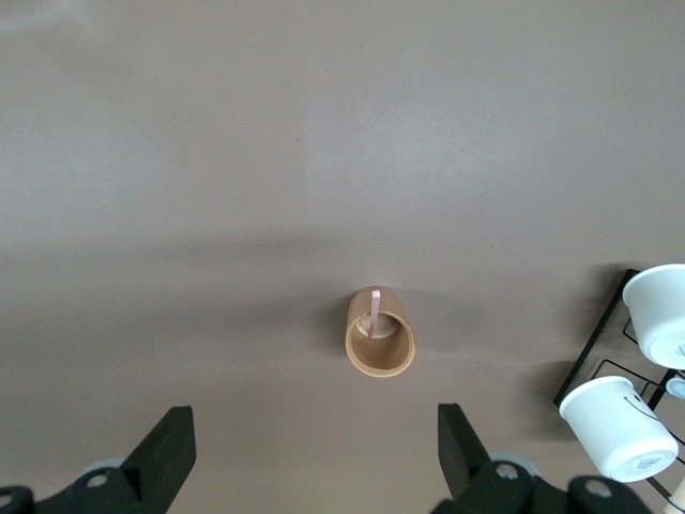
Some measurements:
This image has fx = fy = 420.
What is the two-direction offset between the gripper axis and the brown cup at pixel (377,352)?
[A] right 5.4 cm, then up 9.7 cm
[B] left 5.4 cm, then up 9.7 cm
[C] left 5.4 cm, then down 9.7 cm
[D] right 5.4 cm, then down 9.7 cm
D
